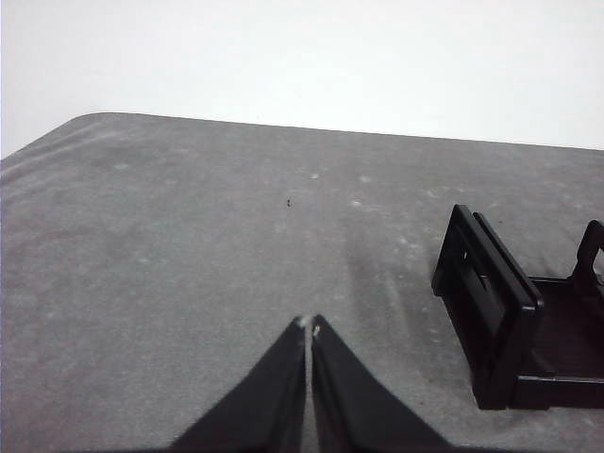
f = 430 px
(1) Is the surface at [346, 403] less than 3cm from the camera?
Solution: no
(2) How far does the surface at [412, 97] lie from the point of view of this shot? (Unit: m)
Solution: about 0.702m
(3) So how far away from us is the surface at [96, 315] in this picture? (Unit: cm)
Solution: about 30.8cm
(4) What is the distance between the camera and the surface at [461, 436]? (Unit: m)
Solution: about 0.245m
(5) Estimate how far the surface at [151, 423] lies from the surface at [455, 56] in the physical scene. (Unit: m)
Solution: about 0.651m
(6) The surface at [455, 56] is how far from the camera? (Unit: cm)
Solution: about 66.9cm
